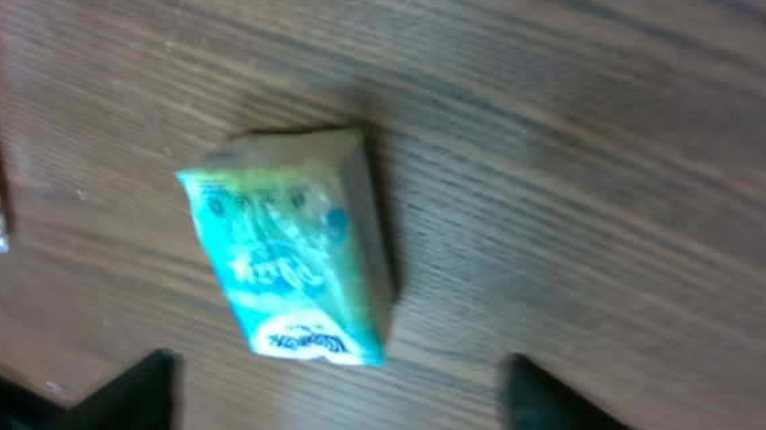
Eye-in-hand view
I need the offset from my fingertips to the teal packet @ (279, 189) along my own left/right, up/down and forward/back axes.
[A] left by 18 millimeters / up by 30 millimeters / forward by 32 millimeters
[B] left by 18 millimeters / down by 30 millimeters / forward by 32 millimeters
A

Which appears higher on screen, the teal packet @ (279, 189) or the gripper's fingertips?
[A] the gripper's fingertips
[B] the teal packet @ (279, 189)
B

